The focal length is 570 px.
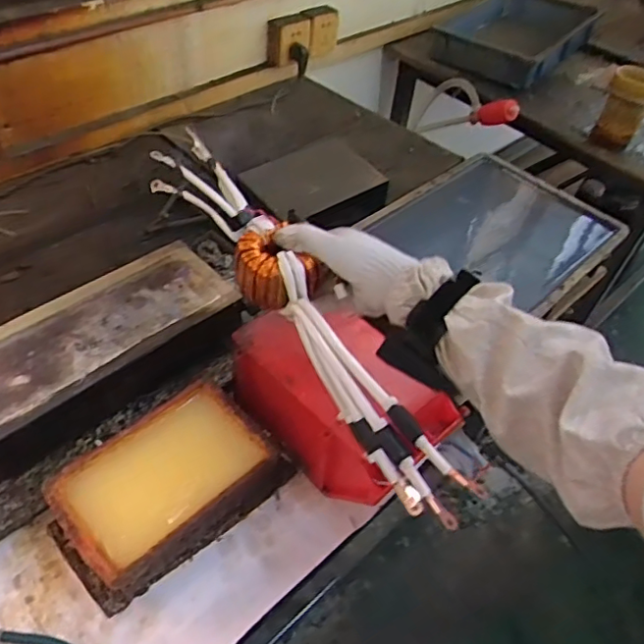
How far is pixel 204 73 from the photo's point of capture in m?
1.186

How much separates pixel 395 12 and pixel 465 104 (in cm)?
32.8

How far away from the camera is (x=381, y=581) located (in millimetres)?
1399

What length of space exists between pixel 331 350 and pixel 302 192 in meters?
0.489

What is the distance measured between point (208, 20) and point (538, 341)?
983 mm

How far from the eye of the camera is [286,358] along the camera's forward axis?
0.623 meters

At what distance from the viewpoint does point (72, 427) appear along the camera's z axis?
0.662m

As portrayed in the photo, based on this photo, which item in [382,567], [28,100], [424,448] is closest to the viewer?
[424,448]

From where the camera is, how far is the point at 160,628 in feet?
1.763

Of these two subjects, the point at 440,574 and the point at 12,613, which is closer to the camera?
the point at 12,613

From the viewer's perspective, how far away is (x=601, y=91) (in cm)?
129.4

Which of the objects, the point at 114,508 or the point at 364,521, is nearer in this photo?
the point at 114,508

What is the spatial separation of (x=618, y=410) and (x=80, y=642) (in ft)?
1.653

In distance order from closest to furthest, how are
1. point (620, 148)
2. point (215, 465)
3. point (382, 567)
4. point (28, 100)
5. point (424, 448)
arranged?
1. point (424, 448)
2. point (215, 465)
3. point (28, 100)
4. point (620, 148)
5. point (382, 567)

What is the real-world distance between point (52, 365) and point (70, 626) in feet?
0.863

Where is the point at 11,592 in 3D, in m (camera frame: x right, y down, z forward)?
(-0.300, 0.261, 0.552)

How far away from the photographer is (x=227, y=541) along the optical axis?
0.603 metres

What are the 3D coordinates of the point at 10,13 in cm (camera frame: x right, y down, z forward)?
(-49.3, -48.9, 90.4)

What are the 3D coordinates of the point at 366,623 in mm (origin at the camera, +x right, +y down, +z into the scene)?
(105, 713, 1349)

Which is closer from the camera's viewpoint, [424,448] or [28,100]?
[424,448]

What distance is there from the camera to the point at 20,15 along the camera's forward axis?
0.912 meters

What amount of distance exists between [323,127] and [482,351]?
90.0cm

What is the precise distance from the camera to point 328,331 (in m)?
0.489
